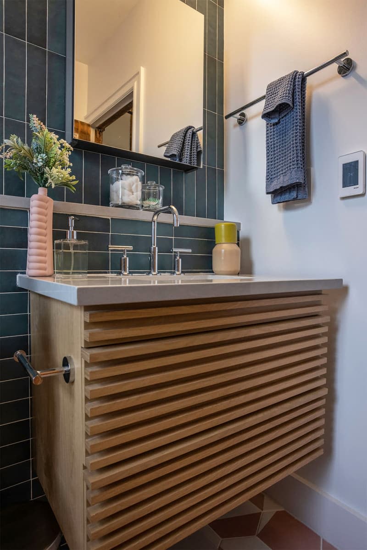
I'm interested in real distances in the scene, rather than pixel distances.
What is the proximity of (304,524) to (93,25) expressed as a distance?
6.63 feet

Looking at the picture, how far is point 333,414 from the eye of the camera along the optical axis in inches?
47.4

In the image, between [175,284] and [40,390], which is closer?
[175,284]

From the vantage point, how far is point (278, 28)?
1391 mm

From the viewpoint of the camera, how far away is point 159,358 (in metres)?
0.70

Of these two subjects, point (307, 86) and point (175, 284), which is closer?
point (175, 284)

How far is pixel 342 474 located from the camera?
3.82 ft

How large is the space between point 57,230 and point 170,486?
857 mm

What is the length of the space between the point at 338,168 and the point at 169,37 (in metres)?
0.96

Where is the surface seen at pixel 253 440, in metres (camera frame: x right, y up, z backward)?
(0.19, -0.46, -0.92)

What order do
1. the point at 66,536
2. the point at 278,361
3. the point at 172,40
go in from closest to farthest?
the point at 66,536 → the point at 278,361 → the point at 172,40

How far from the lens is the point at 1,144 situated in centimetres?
111

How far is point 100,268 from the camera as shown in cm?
124

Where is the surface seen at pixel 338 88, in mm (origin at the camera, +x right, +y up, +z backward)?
(544, 655, -1161)

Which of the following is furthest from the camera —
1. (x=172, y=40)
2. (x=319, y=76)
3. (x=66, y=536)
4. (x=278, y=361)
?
(x=172, y=40)

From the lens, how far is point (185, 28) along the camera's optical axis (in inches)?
60.0

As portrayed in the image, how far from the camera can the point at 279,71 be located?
4.57 ft

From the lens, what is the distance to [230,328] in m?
0.86

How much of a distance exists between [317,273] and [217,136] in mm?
885

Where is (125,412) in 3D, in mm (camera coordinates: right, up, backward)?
(-117, -276, -665)

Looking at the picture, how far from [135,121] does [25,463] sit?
4.33 feet

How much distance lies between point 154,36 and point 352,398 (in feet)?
5.35

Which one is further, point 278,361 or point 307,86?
point 307,86
